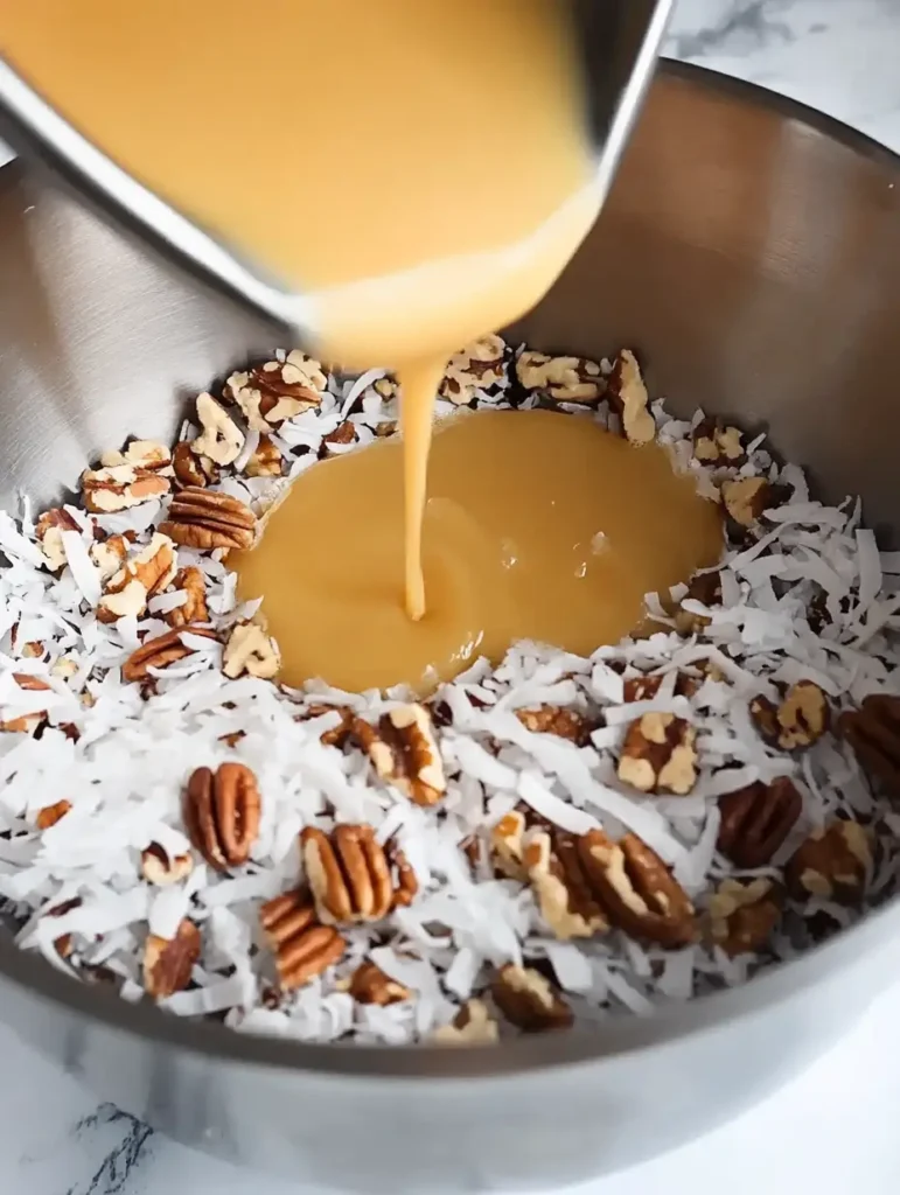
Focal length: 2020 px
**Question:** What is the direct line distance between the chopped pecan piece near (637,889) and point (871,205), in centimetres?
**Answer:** Approximately 14.8 cm.

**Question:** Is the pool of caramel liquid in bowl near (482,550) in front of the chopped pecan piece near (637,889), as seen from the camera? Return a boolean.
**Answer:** False

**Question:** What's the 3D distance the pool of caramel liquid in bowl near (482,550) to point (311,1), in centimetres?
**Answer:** Approximately 12.3 cm.

